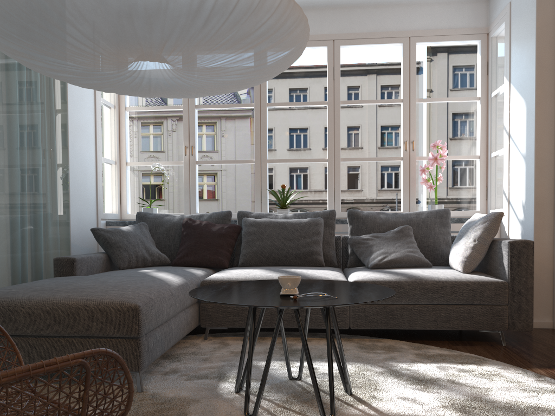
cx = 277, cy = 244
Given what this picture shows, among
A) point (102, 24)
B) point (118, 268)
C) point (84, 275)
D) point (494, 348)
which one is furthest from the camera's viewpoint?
point (118, 268)

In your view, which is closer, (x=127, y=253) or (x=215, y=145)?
(x=127, y=253)

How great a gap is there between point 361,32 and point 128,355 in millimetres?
3654

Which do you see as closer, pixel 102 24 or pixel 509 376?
pixel 102 24

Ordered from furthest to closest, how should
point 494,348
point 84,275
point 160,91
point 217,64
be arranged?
1. point 84,275
2. point 494,348
3. point 160,91
4. point 217,64

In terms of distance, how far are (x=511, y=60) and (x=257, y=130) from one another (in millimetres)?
2203

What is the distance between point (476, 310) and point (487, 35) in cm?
277

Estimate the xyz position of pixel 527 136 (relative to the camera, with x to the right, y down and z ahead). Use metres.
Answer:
(1.84, -0.79, 3.54)

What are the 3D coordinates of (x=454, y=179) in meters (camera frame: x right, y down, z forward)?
(18.86, -6.93, 51.10)

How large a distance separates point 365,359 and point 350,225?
1503 millimetres

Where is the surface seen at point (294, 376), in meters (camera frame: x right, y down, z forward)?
(0.08, 0.64, 2.32)

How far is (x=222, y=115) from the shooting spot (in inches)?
2387

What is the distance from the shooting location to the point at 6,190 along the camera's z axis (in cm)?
298

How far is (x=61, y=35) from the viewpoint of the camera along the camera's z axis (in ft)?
5.97

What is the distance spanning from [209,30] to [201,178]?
61.2 m

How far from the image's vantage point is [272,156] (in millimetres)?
60625

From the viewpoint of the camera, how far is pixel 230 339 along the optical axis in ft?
10.2

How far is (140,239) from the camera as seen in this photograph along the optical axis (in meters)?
3.72

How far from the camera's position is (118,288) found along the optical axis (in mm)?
2380

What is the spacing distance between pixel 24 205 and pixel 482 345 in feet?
10.1

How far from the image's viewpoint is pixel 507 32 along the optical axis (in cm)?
389

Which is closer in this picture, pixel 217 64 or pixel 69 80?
pixel 217 64

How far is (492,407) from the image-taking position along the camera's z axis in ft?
6.25
